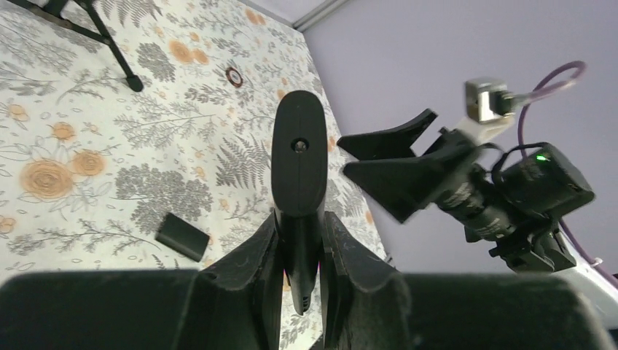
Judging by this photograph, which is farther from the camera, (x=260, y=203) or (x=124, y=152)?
(x=260, y=203)

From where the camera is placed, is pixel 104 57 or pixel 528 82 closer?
pixel 104 57

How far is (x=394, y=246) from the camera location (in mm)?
912

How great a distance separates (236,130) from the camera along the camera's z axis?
542 mm

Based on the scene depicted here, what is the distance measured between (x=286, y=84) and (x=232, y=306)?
74.7 cm

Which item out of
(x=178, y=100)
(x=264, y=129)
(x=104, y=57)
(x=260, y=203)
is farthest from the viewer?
(x=264, y=129)

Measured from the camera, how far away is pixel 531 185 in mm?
305

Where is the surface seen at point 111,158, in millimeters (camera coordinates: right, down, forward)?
(-225, -22, 350)

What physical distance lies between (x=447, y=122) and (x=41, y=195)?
80.9cm

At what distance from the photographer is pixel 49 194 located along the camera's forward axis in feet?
0.958

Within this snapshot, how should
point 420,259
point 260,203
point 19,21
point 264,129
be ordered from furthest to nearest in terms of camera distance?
point 420,259
point 264,129
point 260,203
point 19,21

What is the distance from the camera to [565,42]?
2.197 feet

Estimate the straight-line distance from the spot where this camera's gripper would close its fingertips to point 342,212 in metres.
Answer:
0.620

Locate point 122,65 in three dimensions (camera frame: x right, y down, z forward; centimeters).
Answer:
(-22.8, -13.6, 37.6)

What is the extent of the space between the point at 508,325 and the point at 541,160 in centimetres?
34.3

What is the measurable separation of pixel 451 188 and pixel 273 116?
427 millimetres

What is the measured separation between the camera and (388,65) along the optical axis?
85.9 cm

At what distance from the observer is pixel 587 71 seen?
65.7 centimetres

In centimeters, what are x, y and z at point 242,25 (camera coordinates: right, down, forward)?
(-14.8, -33.1, 67.4)

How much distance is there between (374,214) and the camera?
92.1 centimetres

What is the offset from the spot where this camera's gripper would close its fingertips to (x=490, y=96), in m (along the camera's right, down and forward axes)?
(0.176, -0.097, 0.150)

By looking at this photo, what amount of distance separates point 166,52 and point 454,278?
536 millimetres

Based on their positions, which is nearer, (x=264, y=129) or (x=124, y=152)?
(x=124, y=152)

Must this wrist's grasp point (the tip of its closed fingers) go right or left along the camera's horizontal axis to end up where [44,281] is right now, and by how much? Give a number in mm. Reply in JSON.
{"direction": "left", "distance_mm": 26}

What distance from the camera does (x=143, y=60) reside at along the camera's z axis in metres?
0.431

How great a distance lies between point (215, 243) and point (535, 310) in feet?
1.418

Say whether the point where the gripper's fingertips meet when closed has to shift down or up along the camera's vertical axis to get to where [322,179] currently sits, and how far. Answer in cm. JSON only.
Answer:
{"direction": "up", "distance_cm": 1.8}
